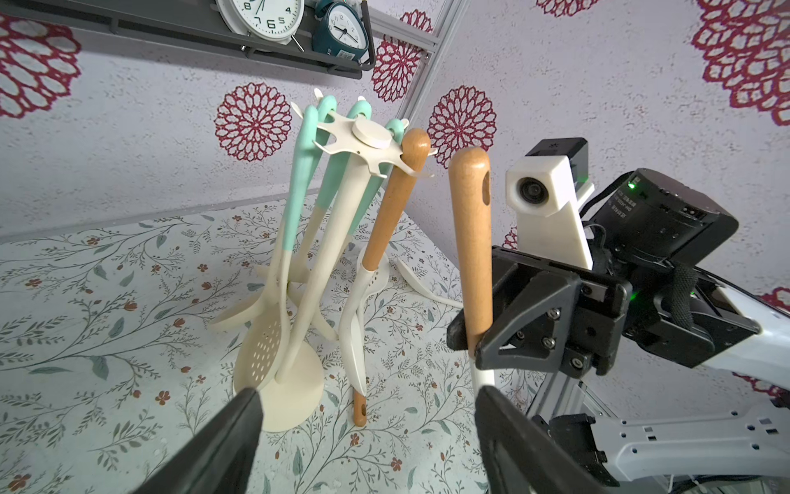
Is the gripper to the left of the wooden handle in the image? Yes
Measured only along the gripper's pointing direction, how far away from the fingertips is the wooden handle? Approximately 6.6 cm.
Is the wooden handle higher or lower than the gripper's aim point in the wrist camera, and by what distance? A correction of 2.6 cm up.
